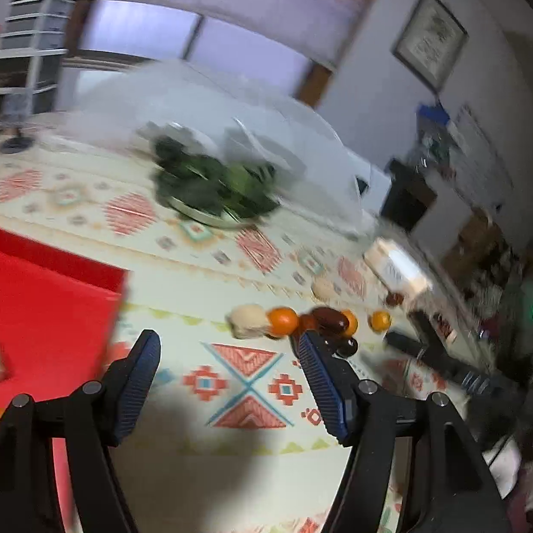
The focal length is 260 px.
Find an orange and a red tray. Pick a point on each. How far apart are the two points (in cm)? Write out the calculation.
Orange: pixel (282, 319), depth ≈ 24.8 cm
Red tray: pixel (46, 303), depth ≈ 18.5 cm
Gap across the image ≈ 20.9 cm
Depth gap = 24.8 - 18.5 = 6.3 cm
Straight-line distance = √(gap across the image² + depth gap²) = √(20.9² + 6.3²) = 21.8 cm
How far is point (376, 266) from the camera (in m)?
0.460
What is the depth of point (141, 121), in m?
0.417
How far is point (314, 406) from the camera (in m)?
0.218
